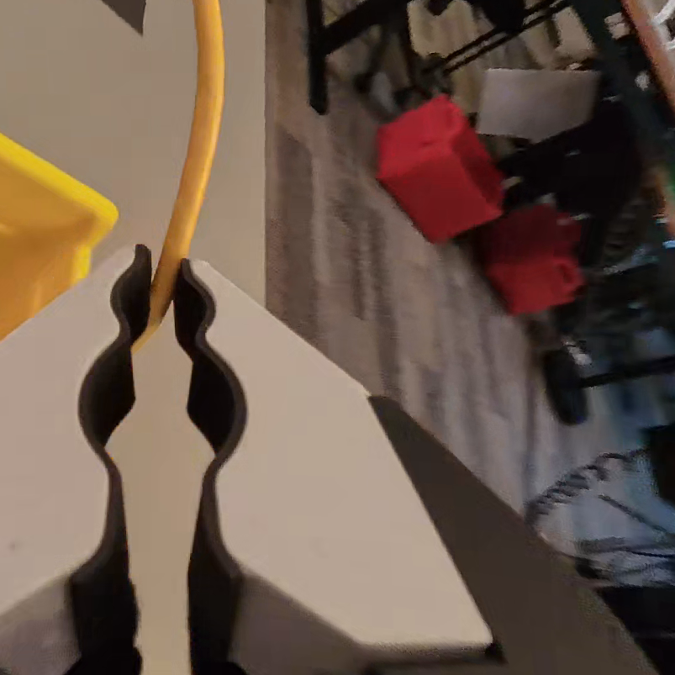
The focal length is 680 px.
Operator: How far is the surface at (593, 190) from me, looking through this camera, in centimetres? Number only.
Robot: 321.2
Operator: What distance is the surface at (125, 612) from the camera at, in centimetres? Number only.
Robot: 25.3
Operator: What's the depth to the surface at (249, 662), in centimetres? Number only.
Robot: 7.4
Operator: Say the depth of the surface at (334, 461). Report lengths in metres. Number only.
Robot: 0.087
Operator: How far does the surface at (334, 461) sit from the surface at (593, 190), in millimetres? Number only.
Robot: 3334
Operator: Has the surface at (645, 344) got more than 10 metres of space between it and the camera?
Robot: no
